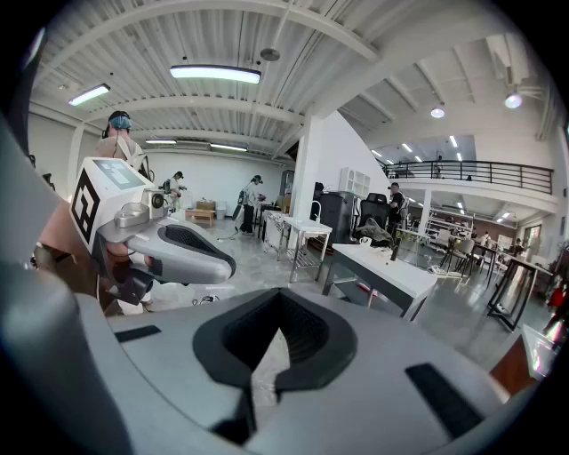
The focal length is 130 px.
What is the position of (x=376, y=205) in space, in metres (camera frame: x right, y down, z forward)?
(1.632, -0.308, 2.037)

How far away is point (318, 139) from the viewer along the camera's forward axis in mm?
2140

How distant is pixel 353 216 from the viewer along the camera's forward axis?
2076 millimetres

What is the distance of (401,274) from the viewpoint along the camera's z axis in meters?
0.66

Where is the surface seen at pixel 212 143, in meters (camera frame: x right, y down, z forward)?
(-2.248, -2.578, 3.672)

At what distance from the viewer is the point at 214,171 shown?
482.5 cm

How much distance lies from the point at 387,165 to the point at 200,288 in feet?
29.08

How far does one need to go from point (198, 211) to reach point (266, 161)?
3.25 m

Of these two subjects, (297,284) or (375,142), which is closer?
(297,284)

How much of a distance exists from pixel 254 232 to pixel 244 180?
2513 mm

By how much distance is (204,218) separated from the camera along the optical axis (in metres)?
4.01

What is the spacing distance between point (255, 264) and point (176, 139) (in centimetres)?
505.6

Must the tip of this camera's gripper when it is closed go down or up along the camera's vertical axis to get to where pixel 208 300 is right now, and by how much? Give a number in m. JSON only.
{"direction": "down", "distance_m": 0.719}

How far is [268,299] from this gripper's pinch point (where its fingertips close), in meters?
0.02

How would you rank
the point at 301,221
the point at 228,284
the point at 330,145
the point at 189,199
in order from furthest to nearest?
the point at 189,199, the point at 330,145, the point at 301,221, the point at 228,284

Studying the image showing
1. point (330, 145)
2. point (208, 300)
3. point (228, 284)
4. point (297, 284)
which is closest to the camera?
point (208, 300)

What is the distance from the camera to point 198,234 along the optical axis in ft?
0.50

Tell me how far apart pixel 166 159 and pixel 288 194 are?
5.06 metres

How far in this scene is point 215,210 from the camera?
16.240ft

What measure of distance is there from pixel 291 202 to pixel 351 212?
4.136 feet

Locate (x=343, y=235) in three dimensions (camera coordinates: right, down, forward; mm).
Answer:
(1033, 208, 2135)

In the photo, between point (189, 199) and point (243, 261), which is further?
point (189, 199)

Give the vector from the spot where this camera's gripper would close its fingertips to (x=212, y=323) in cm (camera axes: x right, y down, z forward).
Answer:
(-2.7, -0.3, -5.3)

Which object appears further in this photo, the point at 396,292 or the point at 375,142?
the point at 375,142

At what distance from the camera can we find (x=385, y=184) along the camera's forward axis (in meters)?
4.07

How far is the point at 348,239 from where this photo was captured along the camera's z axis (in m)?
2.18

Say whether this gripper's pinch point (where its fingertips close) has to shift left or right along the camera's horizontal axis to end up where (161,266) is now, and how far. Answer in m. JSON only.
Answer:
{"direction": "left", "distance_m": 0.103}
